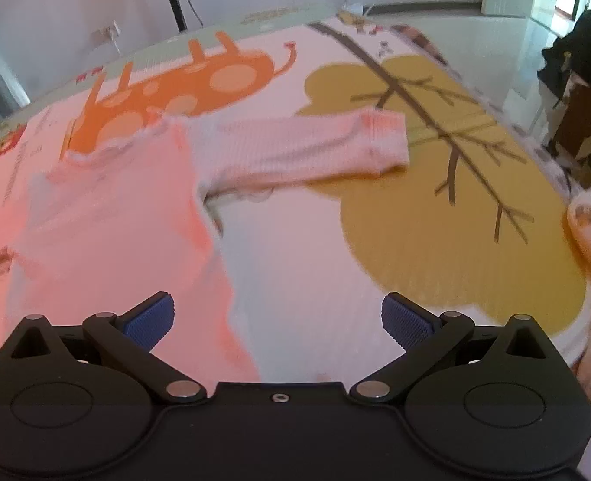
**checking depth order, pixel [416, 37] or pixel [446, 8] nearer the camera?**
Pixel [416, 37].

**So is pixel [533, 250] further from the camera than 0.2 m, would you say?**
Yep.

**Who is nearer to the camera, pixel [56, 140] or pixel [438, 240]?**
Closer: pixel [438, 240]

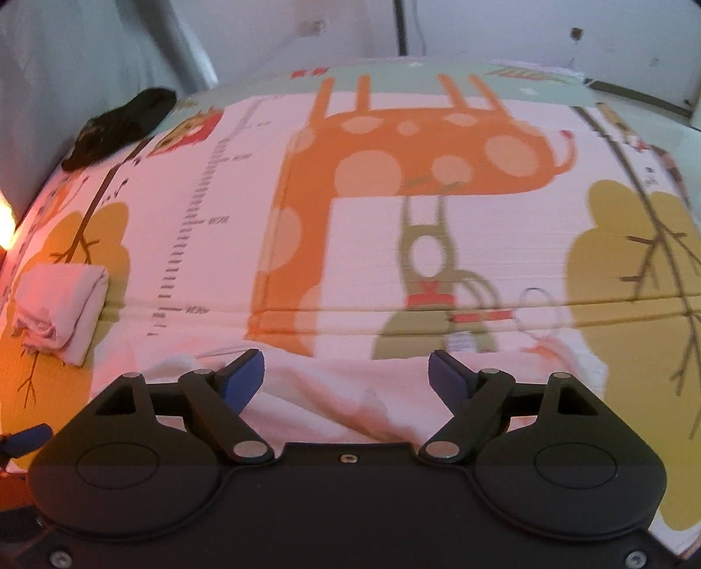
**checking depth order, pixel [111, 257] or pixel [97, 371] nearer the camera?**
Pixel [97, 371].

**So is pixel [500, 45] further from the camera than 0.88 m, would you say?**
Yep.

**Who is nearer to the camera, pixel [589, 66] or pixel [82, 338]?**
Closer: pixel [82, 338]

